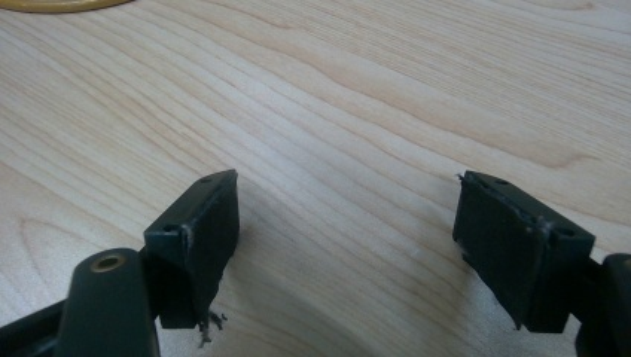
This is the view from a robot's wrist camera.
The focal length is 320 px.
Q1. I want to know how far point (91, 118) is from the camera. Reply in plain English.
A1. I'd say 12.8 centimetres.

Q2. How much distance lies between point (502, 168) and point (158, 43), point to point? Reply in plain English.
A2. Around 15.5 centimetres, point to point.

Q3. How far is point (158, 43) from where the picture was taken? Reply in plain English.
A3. It's roughly 14.8 centimetres from the lens.

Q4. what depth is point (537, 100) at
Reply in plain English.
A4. Depth: 13.1 centimetres.

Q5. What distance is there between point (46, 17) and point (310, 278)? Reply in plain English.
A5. Around 18.1 centimetres.

